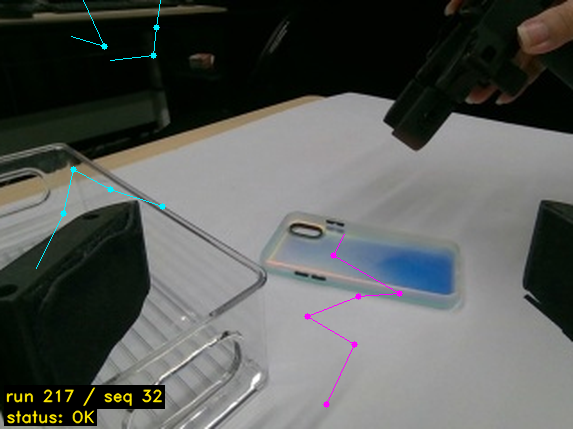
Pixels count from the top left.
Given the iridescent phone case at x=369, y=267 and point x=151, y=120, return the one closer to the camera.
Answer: The iridescent phone case at x=369, y=267
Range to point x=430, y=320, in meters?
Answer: 0.250 meters
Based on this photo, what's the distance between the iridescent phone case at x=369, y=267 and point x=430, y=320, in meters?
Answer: 0.064 meters
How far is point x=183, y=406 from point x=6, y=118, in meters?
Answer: 1.651 meters
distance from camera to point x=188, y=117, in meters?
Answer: 1.321 meters
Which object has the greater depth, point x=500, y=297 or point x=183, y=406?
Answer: Point x=500, y=297
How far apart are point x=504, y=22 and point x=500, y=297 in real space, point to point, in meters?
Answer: 0.181 meters
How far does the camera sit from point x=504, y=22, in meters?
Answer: 0.224 meters
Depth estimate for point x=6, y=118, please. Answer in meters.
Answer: 1.464 meters
